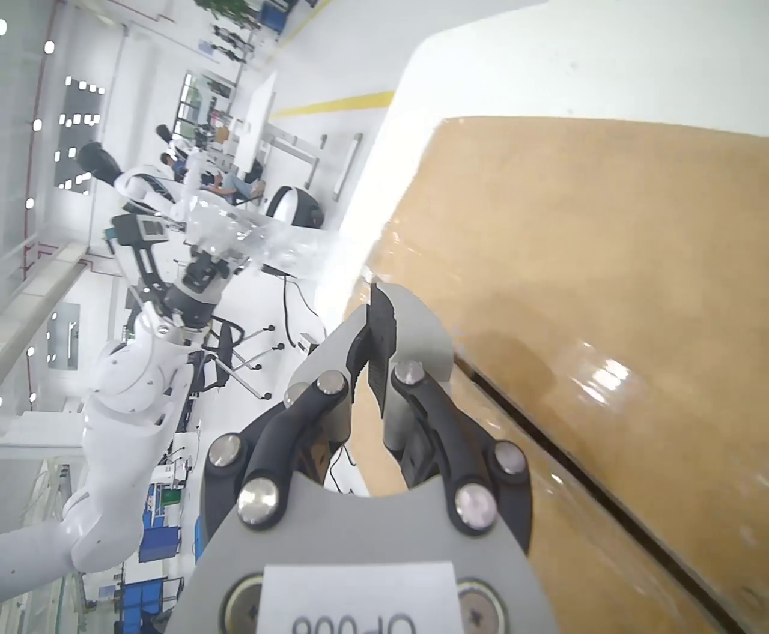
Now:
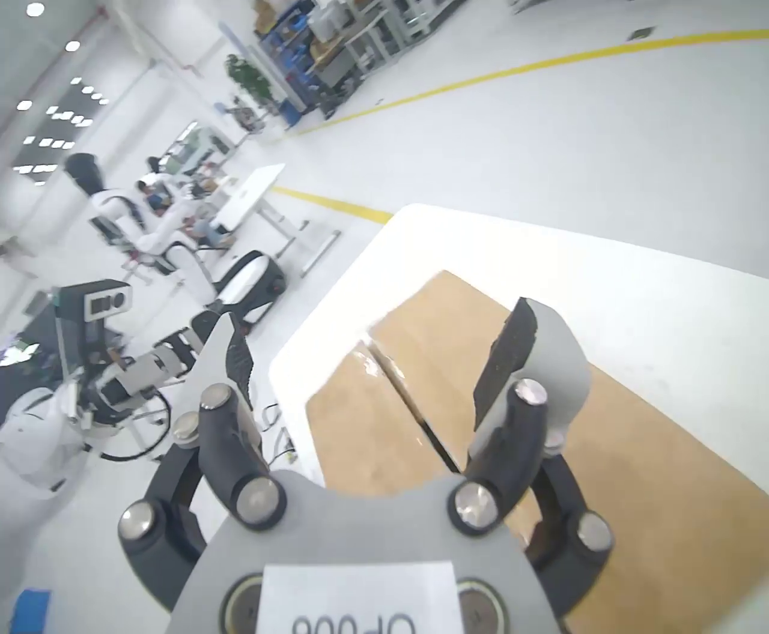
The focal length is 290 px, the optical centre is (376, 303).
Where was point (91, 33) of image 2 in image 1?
[59, 25]
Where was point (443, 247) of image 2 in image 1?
[475, 74]
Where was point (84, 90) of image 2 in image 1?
[80, 86]
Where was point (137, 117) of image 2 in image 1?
[135, 92]
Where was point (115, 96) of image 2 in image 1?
[107, 81]
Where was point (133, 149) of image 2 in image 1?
[145, 127]
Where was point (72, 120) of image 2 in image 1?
[84, 121]
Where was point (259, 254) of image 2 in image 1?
[287, 189]
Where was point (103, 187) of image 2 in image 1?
[120, 171]
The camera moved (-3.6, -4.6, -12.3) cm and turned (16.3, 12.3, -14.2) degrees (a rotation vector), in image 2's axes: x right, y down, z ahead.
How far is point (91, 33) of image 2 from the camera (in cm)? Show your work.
In image 1: (59, 25)
Lens distortion: too large to triangulate
Estimated depth ≈ 445.2 cm
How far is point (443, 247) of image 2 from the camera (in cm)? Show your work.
In image 1: (475, 74)
Lens distortion: too large to triangulate
Estimated depth ≈ 59.7 cm
